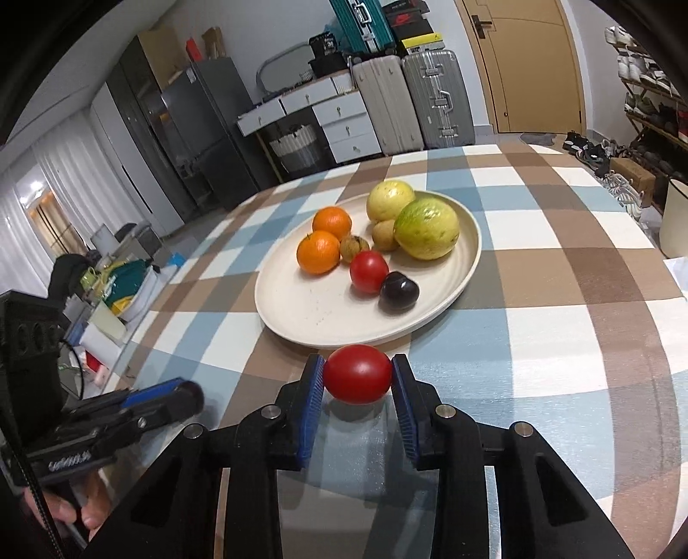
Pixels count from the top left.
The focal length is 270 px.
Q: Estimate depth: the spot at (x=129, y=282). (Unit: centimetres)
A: Roughly 64.1 centimetres.
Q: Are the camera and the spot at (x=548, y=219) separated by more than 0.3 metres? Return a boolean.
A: False
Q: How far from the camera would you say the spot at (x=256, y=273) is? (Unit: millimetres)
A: Roughly 306 millimetres.
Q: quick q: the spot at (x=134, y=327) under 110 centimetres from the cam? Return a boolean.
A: True
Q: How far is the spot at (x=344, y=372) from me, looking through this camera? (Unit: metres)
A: Close to 0.114 metres.
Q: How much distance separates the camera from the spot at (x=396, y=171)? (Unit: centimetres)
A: Its depth is about 39.5 centimetres.
